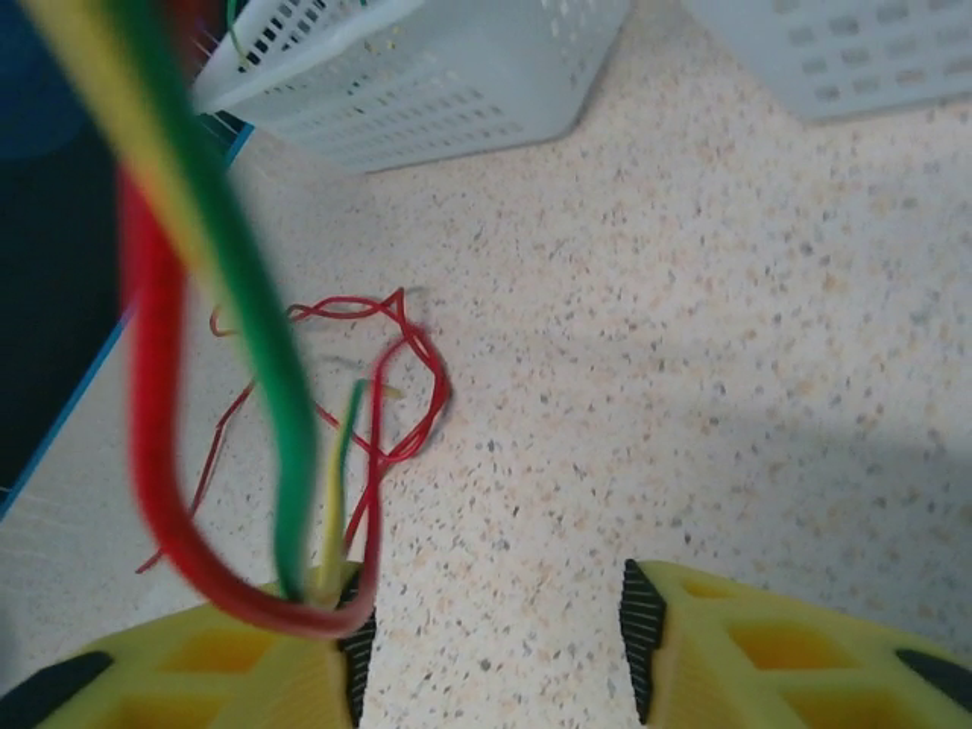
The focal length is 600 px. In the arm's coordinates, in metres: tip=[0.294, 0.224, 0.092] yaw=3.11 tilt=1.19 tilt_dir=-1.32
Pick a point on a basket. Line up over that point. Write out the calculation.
Basket: pixel (375, 84)
Where the gripper would land: (686, 672)
Gap right in the image ≈ -0.069 m
Gap up in the image ≈ 0.241 m
Image right, in the arm's axes = (cos(yaw), sin(yaw)) = (cos(3.11), sin(3.11)) = (-1.000, 0.032)
Image up, in the arm's axes = (-sin(yaw), cos(yaw)) = (-0.032, -1.000)
Move = gap right × image right + gap up × image up = -0.069 × (-1.000, 0.032) + 0.241 × (-0.032, -1.000) = (0.061, -0.243) m
Target = tip + move = (0.294, 0.224) + (0.061, -0.243) = (0.355, -0.019) m
Distance to move = √(0.061² + (-0.243)²) = 0.251 m
Lined up before moving (within 0.02 m)? 0.251 ≥ 0.02, so no
